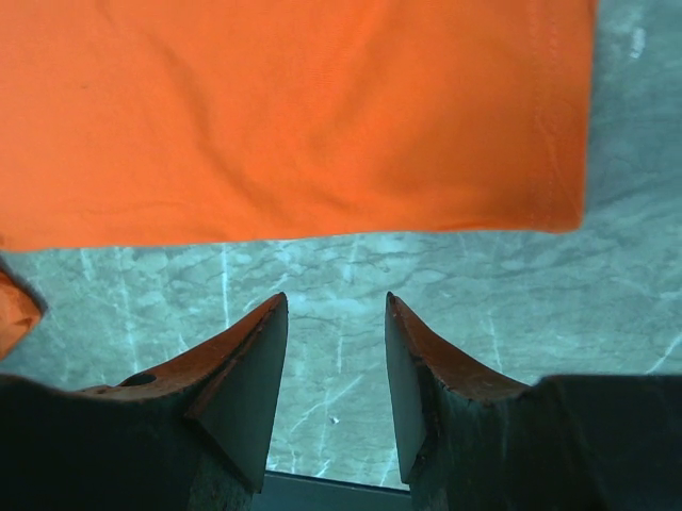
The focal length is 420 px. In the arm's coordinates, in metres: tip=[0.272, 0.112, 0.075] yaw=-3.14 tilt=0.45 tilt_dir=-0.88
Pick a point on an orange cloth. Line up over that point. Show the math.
Orange cloth: pixel (166, 121)
Spot straight below the gripper: (378, 227)
Error right in the image ≈ -0.109 m
Error up in the image ≈ 0.043 m
Image right, in the arm's axes = (cos(yaw), sin(yaw)) = (cos(-3.14), sin(-3.14)) = (-1.000, -0.002)
Image up, in the arm's axes = (-sin(yaw), cos(yaw)) = (0.002, -1.000)
Move = error right × image right + error up × image up = -0.109 × (-1.000, -0.002) + 0.043 × (0.002, -1.000) = (0.109, -0.043) m
Target = tip + move = (0.272, 0.112) + (0.109, -0.043) = (0.381, 0.069) m
Length of the move = √(0.109² + (-0.043)²) = 0.117 m
Lined up before moving (within 0.02 m)? 0.117 ≥ 0.02, so no
